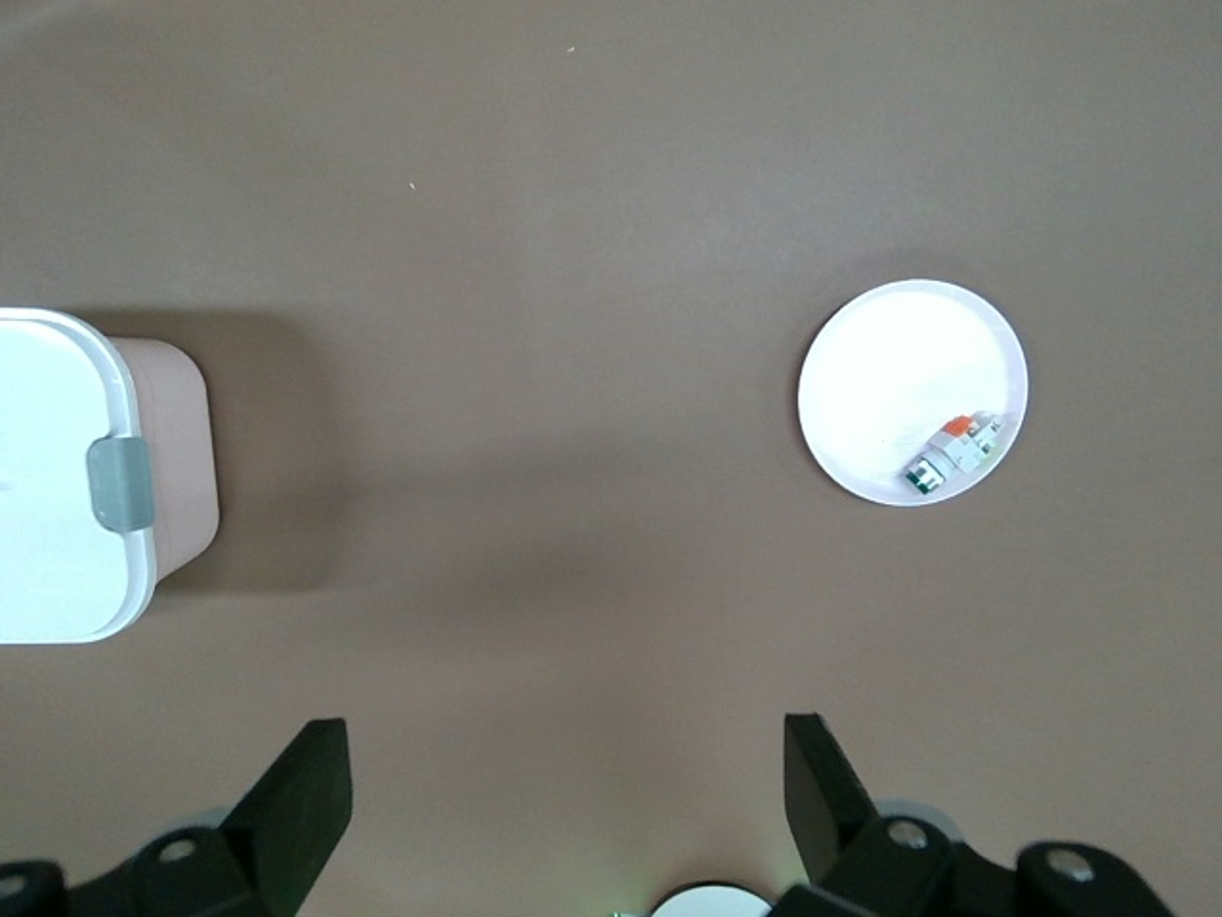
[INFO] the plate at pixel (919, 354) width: 18.6 cm
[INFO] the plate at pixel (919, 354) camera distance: 60.7 cm
